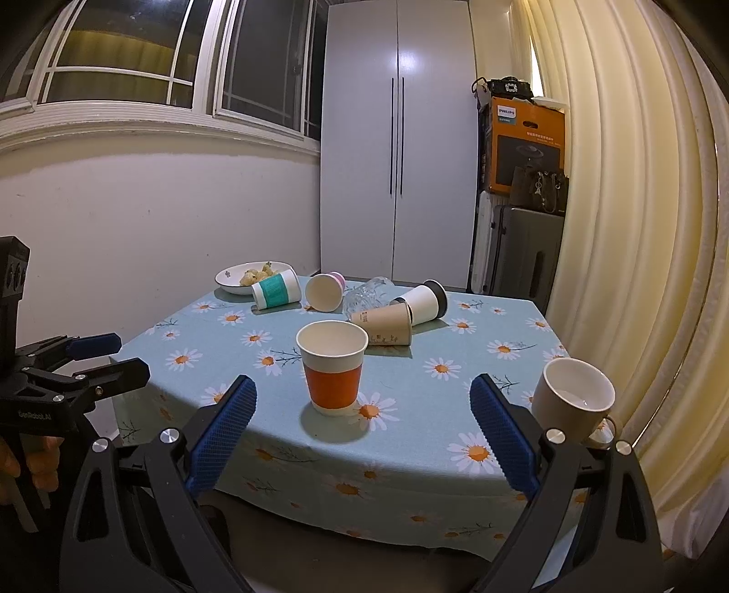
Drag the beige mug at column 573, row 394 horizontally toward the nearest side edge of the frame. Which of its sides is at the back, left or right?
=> left
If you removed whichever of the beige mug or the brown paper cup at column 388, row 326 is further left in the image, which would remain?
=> the beige mug
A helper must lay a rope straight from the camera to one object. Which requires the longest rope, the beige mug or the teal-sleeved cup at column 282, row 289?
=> the teal-sleeved cup
